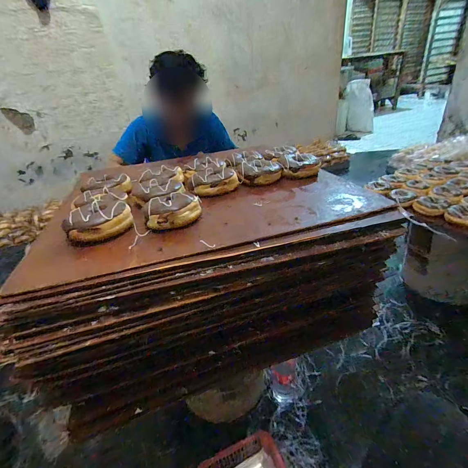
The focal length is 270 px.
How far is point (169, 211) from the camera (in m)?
0.429
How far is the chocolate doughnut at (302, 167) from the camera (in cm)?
59.0
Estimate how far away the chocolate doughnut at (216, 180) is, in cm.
56.2
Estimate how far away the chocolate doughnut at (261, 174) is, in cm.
57.8
